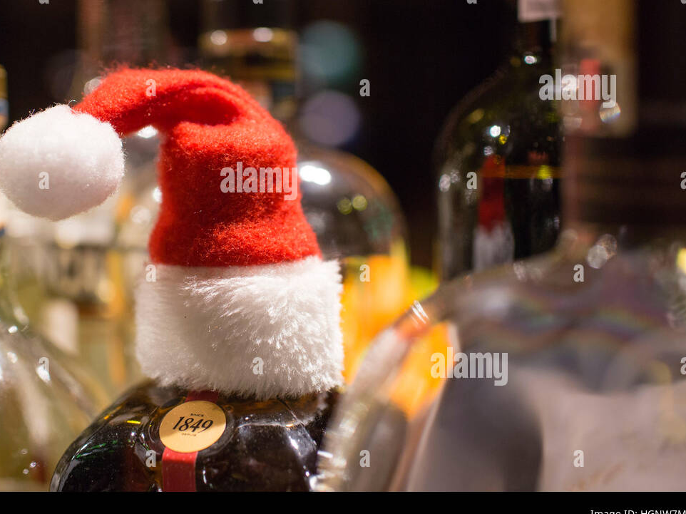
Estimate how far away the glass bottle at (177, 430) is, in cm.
33.5
